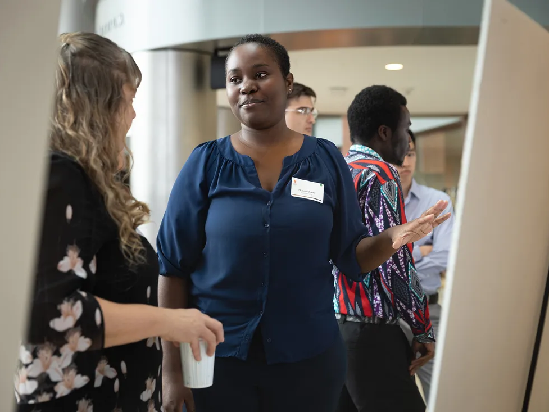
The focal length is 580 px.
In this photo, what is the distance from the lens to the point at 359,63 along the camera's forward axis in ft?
19.0

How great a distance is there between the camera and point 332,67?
5966mm

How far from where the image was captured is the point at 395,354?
1.84 meters

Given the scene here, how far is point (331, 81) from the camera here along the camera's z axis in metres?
6.66

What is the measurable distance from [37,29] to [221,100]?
7430 millimetres

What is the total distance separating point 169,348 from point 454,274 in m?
0.71

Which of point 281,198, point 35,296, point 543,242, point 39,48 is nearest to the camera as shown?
point 39,48

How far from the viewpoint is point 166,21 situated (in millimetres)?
4545

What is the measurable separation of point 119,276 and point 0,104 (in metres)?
0.44

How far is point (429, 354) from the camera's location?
193cm

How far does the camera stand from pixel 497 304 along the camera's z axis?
4.61 ft

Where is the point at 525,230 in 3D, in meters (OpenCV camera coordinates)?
(0.66, 0.07, 1.53)

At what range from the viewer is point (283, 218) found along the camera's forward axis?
1.39 meters

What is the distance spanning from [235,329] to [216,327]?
0.32 m

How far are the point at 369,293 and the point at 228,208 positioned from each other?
63 centimetres

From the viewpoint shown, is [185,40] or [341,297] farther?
[185,40]

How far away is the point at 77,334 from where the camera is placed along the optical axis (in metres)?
0.90

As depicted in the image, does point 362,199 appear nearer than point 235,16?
Yes

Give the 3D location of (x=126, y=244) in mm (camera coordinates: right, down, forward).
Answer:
(-262, 67, 1028)

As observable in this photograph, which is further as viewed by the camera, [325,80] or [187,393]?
[325,80]

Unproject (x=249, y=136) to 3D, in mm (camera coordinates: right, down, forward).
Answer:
(-64, -179, 1496)

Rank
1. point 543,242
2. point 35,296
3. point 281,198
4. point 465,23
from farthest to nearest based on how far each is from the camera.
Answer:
point 465,23 > point 543,242 > point 281,198 > point 35,296

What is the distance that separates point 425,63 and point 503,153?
474 centimetres
